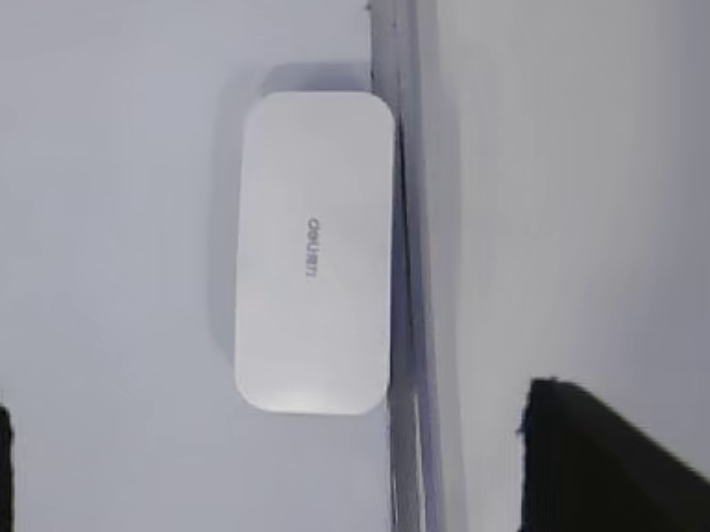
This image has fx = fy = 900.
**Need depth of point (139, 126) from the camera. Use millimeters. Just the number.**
400

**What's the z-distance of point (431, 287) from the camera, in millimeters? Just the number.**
394

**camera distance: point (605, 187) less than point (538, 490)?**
No

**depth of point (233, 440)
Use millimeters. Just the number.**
383

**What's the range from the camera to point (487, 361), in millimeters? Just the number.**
391

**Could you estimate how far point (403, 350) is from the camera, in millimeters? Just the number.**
387

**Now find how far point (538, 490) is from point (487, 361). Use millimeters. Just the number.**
279

